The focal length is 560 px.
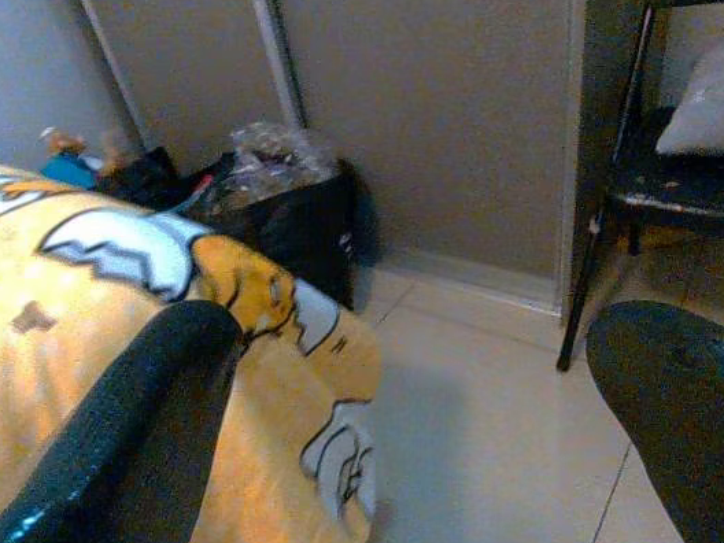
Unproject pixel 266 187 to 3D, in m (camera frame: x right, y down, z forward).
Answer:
(-0.192, -0.168, 1.127)

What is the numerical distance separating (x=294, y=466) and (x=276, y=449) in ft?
0.11

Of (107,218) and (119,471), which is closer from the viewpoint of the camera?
(119,471)

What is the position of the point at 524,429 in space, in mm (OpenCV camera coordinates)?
(261, 256, 891)

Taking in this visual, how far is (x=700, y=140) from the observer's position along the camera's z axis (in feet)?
2.49

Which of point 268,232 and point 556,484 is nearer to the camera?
point 556,484

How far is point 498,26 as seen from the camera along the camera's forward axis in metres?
0.86

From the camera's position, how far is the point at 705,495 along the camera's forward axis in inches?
2.95

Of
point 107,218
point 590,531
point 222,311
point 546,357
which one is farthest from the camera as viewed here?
point 546,357

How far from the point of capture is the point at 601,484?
0.80 metres

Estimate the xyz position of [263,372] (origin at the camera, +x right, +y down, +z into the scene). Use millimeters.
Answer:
(-85, 87, 485)

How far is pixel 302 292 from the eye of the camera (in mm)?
588

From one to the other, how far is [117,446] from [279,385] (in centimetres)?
44.8

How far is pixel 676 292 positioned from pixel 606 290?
12.6 cm

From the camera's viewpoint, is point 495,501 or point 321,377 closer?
point 321,377

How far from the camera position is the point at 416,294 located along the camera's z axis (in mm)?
1209

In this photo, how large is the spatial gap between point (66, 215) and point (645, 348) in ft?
1.46

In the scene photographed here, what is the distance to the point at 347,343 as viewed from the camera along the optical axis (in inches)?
25.96

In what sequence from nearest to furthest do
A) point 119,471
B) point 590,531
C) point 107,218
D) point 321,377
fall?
point 119,471 < point 107,218 < point 321,377 < point 590,531

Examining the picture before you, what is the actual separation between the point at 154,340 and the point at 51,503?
0.03 metres

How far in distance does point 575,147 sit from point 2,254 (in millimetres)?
788

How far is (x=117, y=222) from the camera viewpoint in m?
0.44

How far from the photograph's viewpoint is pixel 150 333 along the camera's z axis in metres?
0.09
